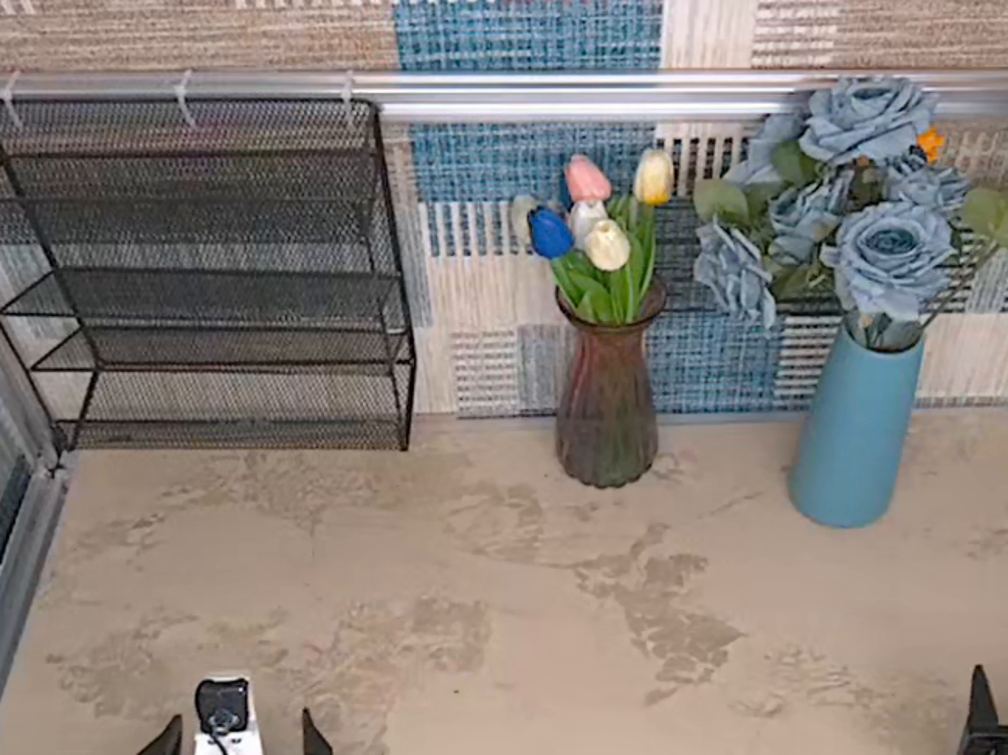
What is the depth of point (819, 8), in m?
0.947
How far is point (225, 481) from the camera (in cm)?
119.4
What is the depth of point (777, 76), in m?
0.989
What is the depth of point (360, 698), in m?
1.034
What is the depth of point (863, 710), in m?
1.016
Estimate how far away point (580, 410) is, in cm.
111.2
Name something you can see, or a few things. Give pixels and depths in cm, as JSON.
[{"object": "black wire shelf rack", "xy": [231, 270], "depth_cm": 113.1}]
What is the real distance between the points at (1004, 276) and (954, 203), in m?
0.300
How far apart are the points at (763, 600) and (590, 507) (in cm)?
19.7
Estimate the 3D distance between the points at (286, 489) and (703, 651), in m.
0.453
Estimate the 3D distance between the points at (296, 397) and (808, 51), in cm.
61.5
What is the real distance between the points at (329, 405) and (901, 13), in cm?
66.7
